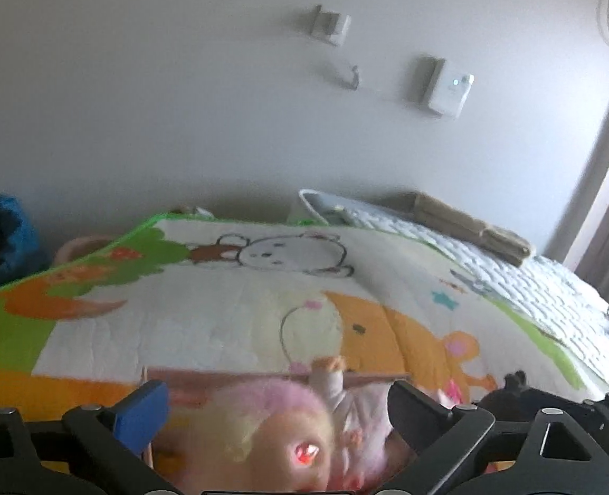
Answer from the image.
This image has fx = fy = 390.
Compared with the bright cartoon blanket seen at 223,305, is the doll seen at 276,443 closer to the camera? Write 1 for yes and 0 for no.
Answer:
1
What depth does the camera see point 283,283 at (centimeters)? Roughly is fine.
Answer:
45 centimeters
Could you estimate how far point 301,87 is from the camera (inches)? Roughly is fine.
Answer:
36 inches
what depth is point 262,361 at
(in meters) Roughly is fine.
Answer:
0.32 meters
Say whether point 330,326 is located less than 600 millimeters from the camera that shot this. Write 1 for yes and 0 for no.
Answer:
1
